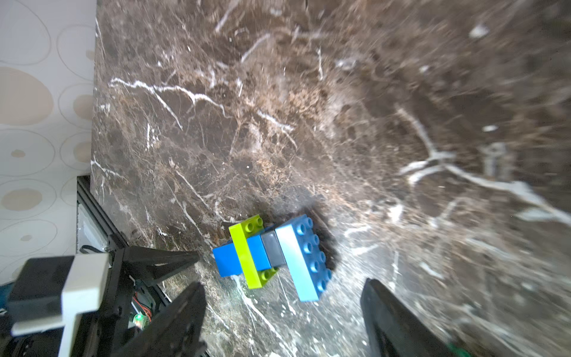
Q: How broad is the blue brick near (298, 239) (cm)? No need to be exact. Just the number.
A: 3
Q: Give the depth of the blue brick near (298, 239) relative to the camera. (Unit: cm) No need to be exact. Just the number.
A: 17
